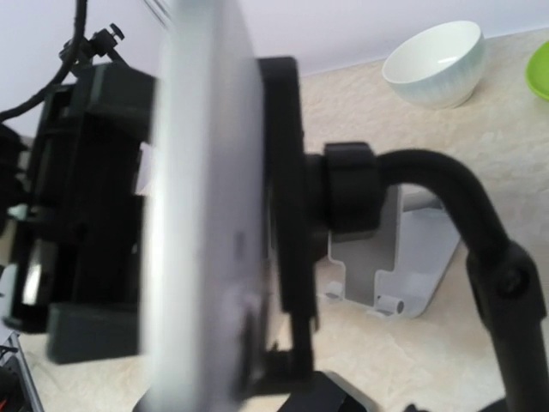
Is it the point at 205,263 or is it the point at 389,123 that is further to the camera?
the point at 389,123

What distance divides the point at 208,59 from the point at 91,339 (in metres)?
0.116

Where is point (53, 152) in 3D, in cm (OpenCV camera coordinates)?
(-8.2, -2.0, 15.4)

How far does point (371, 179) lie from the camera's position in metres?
0.100

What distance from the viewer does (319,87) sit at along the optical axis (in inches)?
28.81

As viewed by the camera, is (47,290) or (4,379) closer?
(47,290)

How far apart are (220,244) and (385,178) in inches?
2.25

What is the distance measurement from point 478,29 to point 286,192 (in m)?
0.430

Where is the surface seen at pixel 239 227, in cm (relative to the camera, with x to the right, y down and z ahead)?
(-0.5, 0.4, 7.3)

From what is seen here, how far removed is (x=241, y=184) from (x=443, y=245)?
1.004 ft

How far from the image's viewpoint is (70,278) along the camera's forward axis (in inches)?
6.61

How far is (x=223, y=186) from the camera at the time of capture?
63 mm

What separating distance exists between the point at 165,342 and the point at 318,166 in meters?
0.064

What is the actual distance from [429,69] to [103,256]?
0.451m

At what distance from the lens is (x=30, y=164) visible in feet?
0.529

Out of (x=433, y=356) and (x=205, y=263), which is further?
(x=433, y=356)

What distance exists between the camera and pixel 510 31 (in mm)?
524

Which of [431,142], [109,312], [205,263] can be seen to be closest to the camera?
[205,263]

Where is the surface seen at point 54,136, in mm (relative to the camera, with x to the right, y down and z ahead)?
(-82, -26, 156)

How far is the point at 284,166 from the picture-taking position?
0.322 feet

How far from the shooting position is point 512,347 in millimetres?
104

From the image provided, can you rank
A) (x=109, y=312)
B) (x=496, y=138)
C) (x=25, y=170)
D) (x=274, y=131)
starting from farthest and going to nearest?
(x=496, y=138) → (x=25, y=170) → (x=109, y=312) → (x=274, y=131)

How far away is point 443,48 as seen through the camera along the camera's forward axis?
480 mm
